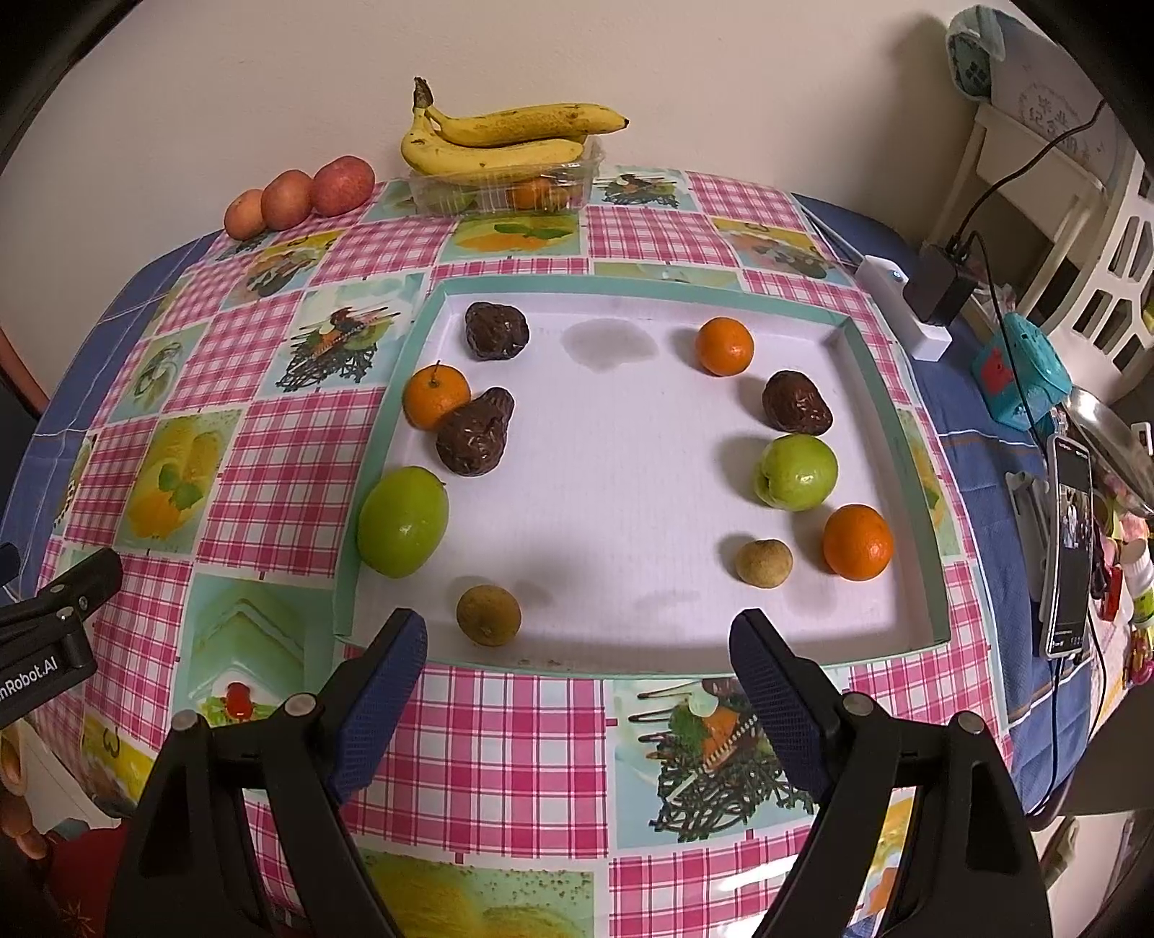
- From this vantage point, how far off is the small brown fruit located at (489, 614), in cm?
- around 17.2 cm
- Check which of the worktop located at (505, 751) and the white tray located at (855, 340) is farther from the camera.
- the white tray
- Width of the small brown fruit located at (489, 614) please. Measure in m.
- around 0.027 m
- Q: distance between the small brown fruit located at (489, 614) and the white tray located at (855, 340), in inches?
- around 11.4 in
